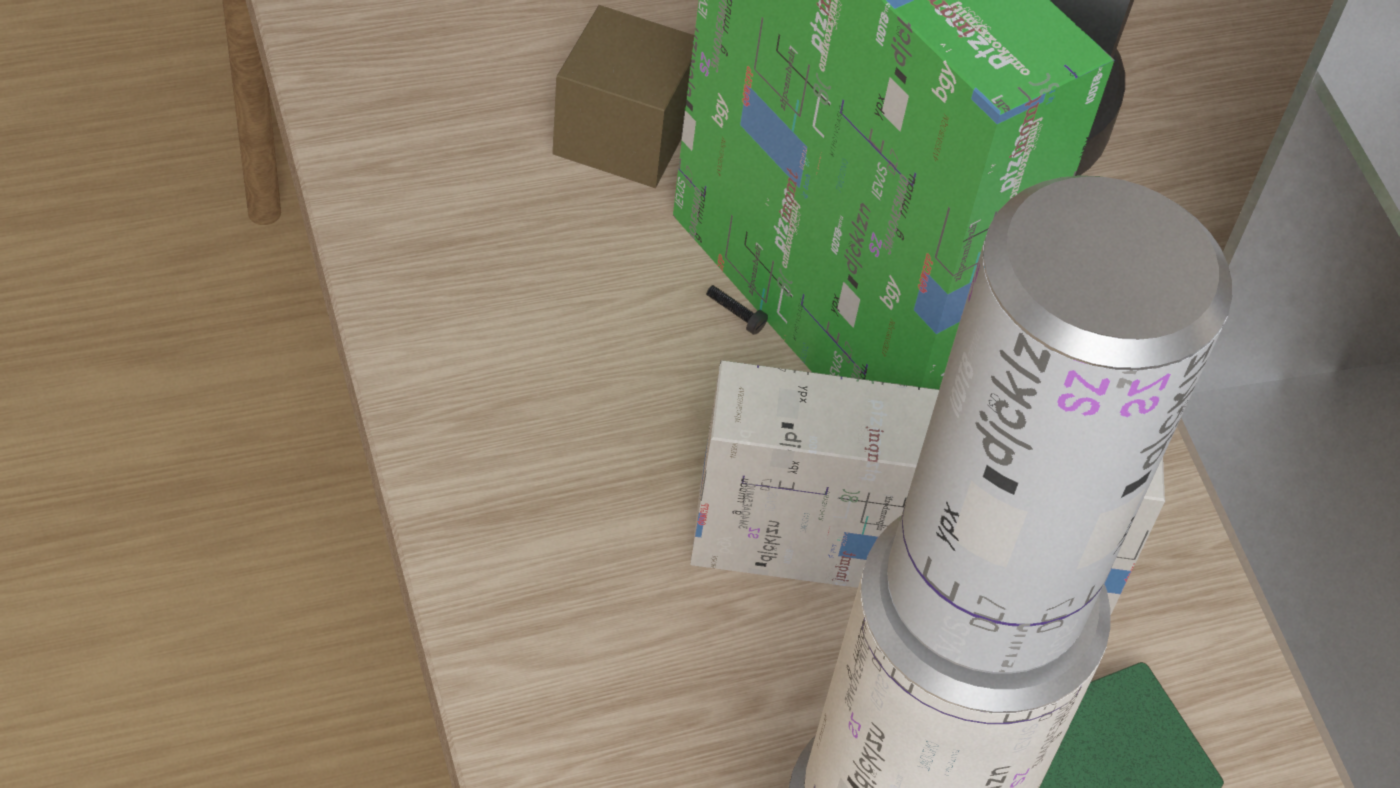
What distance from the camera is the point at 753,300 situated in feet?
3.139

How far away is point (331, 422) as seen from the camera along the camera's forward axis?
1.669 m

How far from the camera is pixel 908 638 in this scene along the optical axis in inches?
21.06

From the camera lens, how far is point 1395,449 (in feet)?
3.068

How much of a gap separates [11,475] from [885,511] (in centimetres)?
98.9

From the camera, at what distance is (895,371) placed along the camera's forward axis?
0.877m

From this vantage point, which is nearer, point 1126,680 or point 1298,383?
point 1126,680

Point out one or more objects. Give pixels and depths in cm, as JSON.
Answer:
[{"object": "cube", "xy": [623, 96], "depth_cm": 95.9}, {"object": "can", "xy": [1053, 416], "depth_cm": 44.3}]

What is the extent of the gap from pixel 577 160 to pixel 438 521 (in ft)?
0.704

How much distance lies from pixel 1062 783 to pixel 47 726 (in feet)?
3.020

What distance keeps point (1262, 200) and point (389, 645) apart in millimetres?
887

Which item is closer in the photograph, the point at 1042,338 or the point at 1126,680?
the point at 1042,338

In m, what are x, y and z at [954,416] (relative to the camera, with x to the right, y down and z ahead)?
(0.057, 0.005, 0.470)

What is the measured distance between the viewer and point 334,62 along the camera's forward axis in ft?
3.378

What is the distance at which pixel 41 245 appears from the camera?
175.0 centimetres

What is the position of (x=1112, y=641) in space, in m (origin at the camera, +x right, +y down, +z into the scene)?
(0.171, 0.103, 0.869)

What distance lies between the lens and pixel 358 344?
92.7cm

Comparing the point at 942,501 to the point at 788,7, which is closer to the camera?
the point at 942,501
